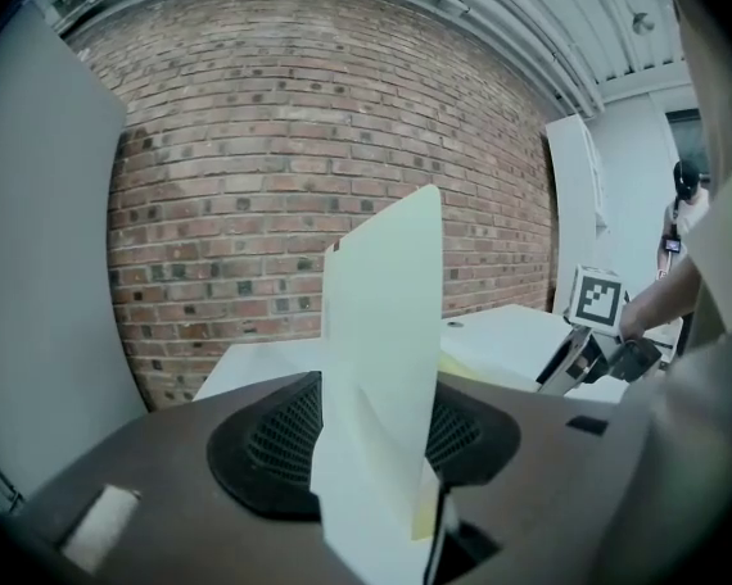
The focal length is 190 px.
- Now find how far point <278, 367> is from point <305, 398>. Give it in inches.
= 16.2
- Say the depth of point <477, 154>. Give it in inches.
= 26.5
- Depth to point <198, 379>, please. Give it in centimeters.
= 48.7
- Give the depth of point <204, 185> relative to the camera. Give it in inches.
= 15.7
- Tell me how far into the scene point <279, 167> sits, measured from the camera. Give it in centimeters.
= 45.9
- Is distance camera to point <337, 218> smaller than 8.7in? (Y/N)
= N
